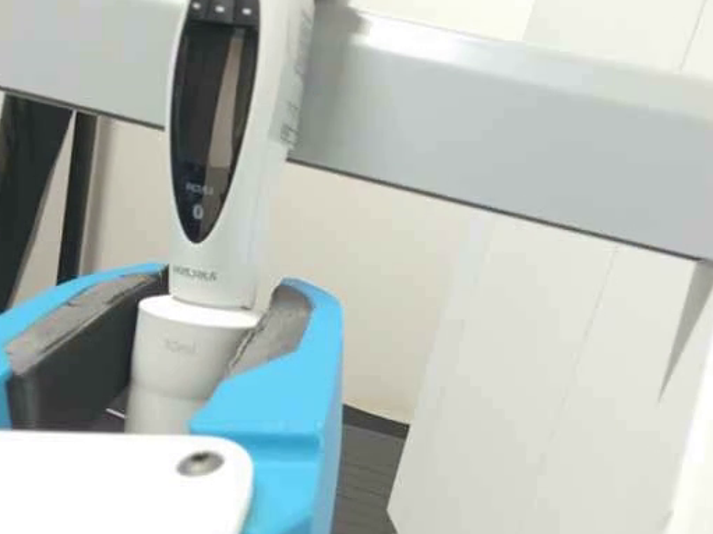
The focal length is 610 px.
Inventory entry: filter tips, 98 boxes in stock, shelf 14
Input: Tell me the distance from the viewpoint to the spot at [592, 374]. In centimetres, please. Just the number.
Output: 29.7
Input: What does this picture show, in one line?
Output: It shows a white handheld pipette between the padded blue jaws of a gripper, with a grey bar behind.
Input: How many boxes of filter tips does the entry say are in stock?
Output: The entry says 98 boxes are in stock.
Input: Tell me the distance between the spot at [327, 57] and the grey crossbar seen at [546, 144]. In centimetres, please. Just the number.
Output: 7.0
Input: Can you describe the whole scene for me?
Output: A white electronic pipette with a dark display stands upright between blue gripper jaws that have dark padding on the inside. A wide grey bar crosses the view behind it, with pale walls or panels in the background. Part of a white plate with a screw shows at the lower left.
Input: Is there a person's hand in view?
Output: No, there's no hand in view.
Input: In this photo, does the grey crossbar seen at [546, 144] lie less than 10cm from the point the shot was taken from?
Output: No
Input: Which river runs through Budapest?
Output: The Danube runs through Budapest.
